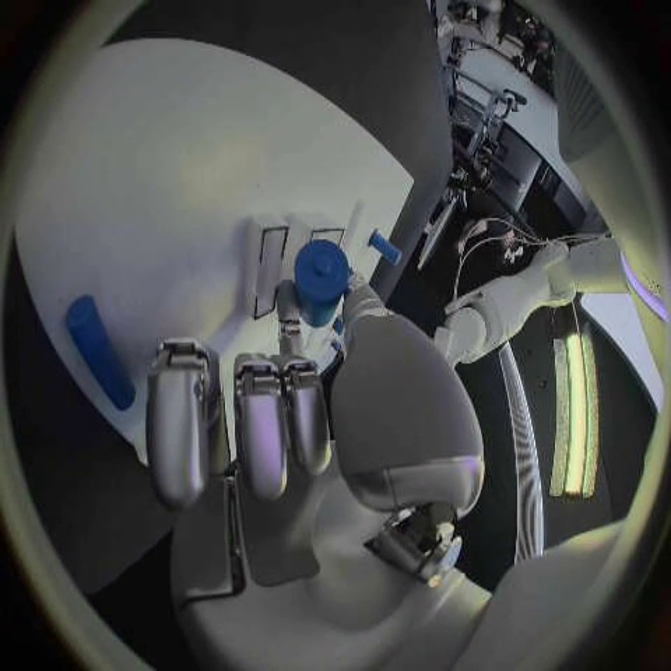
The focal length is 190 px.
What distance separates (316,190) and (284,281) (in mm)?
57

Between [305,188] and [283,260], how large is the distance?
0.042m

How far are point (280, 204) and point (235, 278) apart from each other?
0.150ft

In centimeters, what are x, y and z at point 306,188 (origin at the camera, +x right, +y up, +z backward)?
(-1.6, 7.8, -10.9)

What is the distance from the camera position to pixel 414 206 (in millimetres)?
330

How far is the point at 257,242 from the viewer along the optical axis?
93 mm

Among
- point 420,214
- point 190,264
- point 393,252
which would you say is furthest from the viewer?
point 420,214

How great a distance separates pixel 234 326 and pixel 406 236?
42.3 centimetres

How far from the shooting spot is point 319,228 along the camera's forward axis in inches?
4.52

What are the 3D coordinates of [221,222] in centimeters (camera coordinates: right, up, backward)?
(-5.5, 4.5, -7.9)

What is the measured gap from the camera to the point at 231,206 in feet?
0.255

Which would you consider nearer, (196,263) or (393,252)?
(196,263)

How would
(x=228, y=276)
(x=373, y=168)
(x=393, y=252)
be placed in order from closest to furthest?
(x=228, y=276)
(x=373, y=168)
(x=393, y=252)

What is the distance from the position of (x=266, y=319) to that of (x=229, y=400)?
0.269ft

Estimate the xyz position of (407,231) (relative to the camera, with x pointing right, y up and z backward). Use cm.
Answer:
(17.8, 19.3, -38.8)

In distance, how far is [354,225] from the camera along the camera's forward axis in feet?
0.602

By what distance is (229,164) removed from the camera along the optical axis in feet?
0.211

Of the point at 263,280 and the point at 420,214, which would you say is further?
the point at 420,214

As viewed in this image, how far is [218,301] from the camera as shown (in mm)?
104

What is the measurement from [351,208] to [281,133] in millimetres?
102

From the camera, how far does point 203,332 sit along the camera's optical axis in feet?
0.343

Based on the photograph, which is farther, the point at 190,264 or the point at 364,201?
the point at 364,201

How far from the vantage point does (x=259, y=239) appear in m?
0.092
